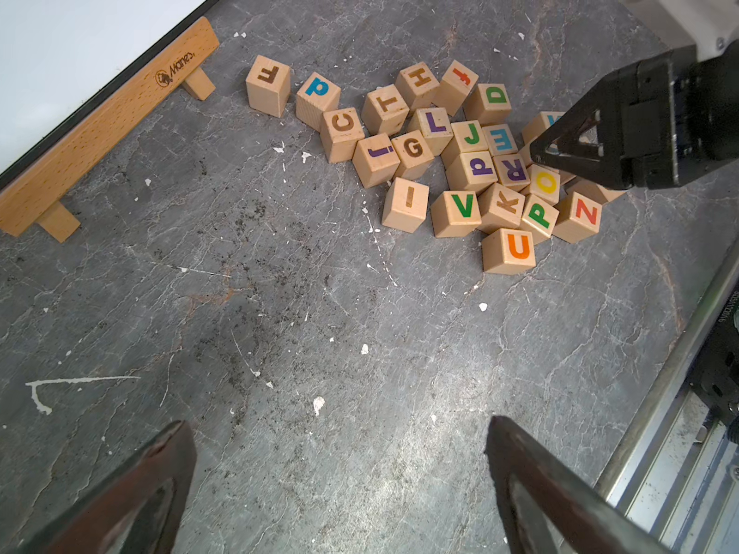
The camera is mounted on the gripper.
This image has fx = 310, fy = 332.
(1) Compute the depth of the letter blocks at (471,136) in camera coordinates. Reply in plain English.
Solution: Estimated at 29.2 cm.
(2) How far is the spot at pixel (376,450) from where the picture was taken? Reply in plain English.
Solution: Roughly 23.6 cm from the viewpoint.
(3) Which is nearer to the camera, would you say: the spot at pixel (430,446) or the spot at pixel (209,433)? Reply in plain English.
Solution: The spot at pixel (209,433) is nearer.
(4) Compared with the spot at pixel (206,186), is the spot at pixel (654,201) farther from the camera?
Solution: yes
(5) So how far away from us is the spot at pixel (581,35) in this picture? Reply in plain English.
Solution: 41.6 cm, roughly.
